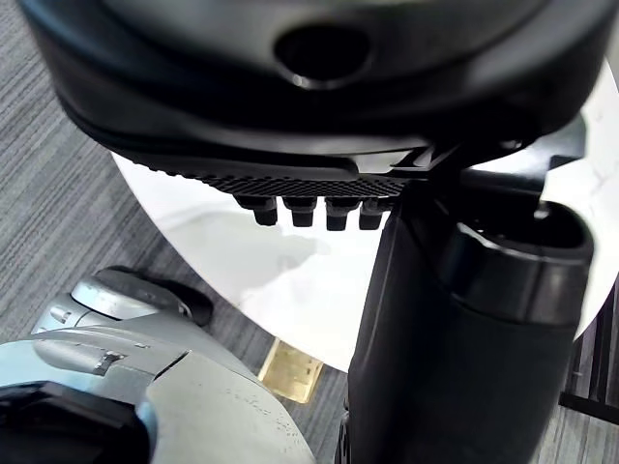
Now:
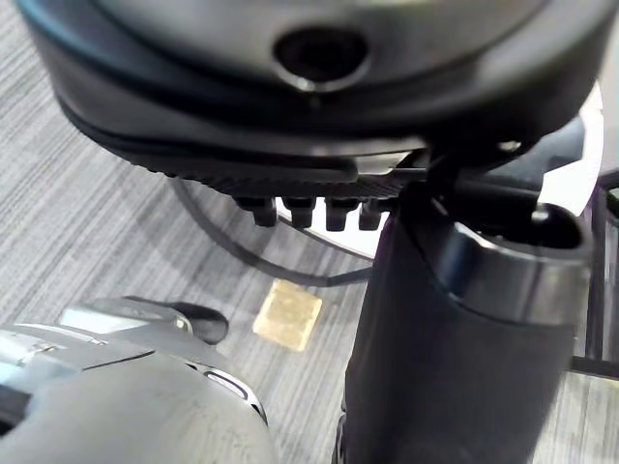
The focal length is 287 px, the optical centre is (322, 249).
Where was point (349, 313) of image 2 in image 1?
hidden
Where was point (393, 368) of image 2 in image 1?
on the gripper
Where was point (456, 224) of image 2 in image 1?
on the gripper
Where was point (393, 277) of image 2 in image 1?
on the gripper
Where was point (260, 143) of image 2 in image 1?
on the gripper
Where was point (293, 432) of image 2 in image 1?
out of view
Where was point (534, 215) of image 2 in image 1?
on the gripper
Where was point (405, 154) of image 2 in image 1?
on the gripper
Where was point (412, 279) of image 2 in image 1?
on the gripper
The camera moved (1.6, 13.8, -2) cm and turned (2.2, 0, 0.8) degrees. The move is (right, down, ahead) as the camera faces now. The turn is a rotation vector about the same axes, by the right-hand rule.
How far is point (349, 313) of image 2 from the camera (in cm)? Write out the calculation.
In image 1: hidden, so can't triangulate
Depth ~ 69.6 cm
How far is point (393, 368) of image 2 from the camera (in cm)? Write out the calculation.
In image 1: it moves with the camera, so can't triangulate
Depth ~ 6.2 cm
